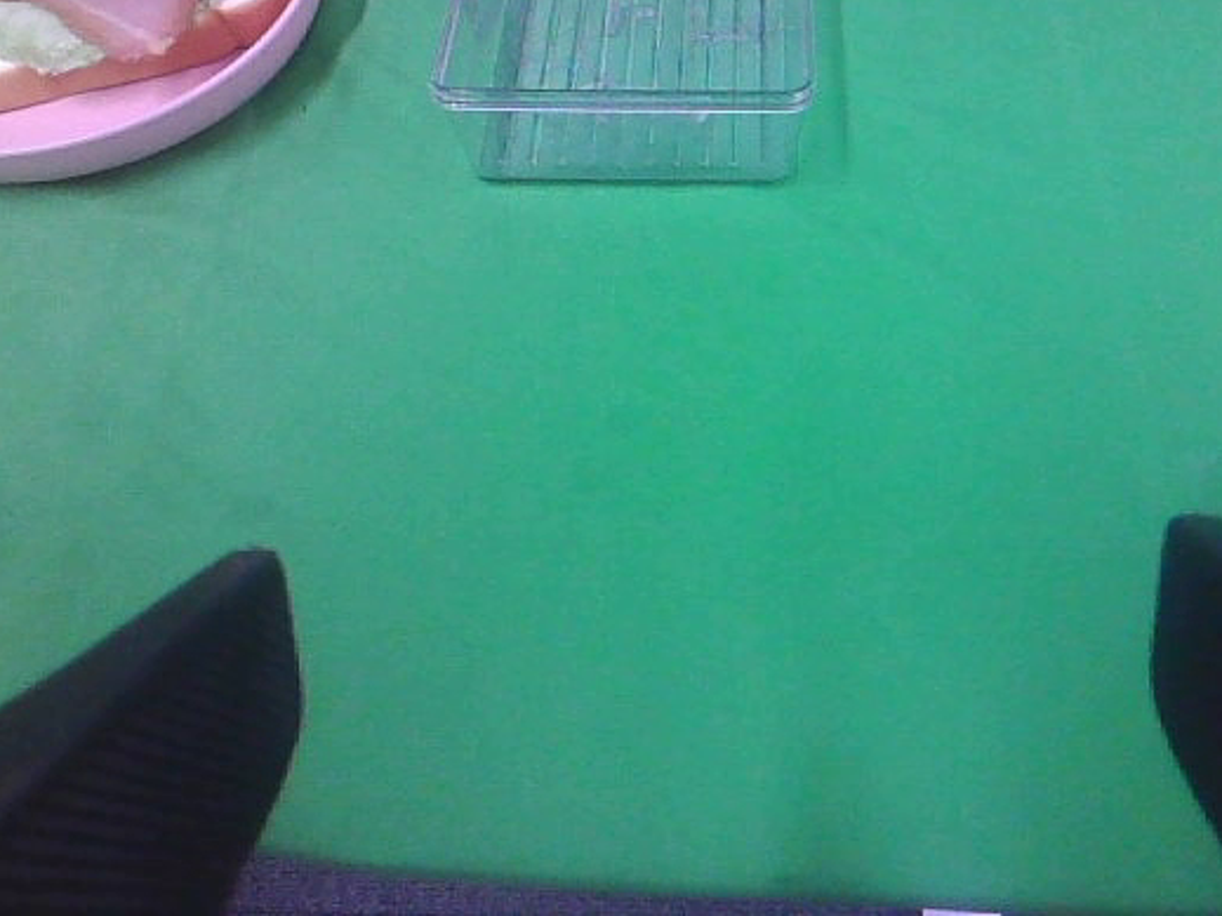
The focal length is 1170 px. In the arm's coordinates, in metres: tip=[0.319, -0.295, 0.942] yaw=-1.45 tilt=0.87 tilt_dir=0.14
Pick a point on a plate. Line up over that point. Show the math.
Plate: at (88, 133)
Going straight down, the gripper lands at: (704, 827)
Gap right in the image ≈ -0.220 m
Gap up in the image ≈ 0.229 m
Image right, in the arm's axes = (cos(yaw), sin(yaw)) = (cos(-1.45), sin(-1.45)) = (0.121, -0.993)
Image up, in the arm's axes = (-sin(yaw), cos(yaw)) = (0.993, 0.121)
Move = gap right * image right + gap up * image up = -0.220 * (0.121, -0.993) + 0.229 * (0.993, 0.121) = (0.201, 0.246) m
New position = tip + move = (0.319, -0.295) + (0.201, 0.246) = (0.520, -0.049) m
Distance to move = sqrt(0.201^2 + 0.246^2) = 0.318 m
Lined up to begin with (within 0.02 m)? 0.318 >= 0.02, so no
